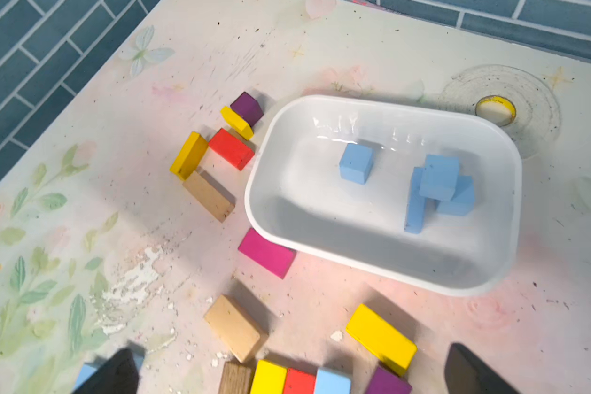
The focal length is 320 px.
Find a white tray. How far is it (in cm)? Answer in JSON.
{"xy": [317, 213], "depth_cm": 37.1}
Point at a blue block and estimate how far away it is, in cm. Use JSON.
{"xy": [442, 166], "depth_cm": 29.9}
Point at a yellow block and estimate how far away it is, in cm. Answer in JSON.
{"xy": [370, 330], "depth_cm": 28.8}
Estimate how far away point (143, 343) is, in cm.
35.7
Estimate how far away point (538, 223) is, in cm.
31.7
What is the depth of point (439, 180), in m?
0.30
